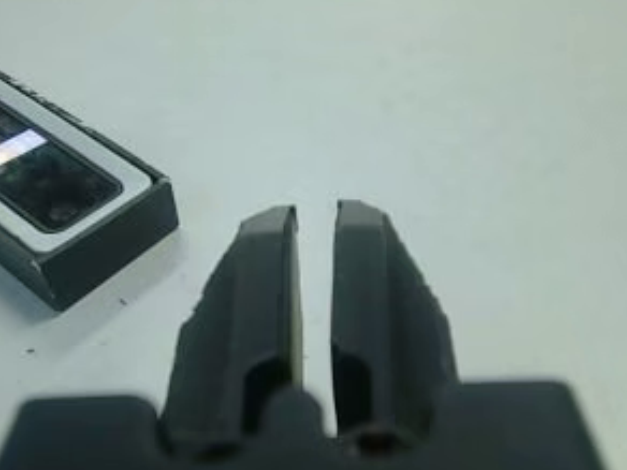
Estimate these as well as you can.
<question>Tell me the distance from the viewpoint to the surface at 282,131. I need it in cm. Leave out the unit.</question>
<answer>24.8</answer>
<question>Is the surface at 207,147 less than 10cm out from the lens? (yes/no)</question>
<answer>no</answer>
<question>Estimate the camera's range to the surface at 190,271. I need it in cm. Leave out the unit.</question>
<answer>19.8</answer>
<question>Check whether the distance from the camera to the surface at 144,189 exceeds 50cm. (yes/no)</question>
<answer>no</answer>
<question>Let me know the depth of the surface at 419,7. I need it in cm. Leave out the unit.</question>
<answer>31.8</answer>
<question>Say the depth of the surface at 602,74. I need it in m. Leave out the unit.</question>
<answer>0.281</answer>
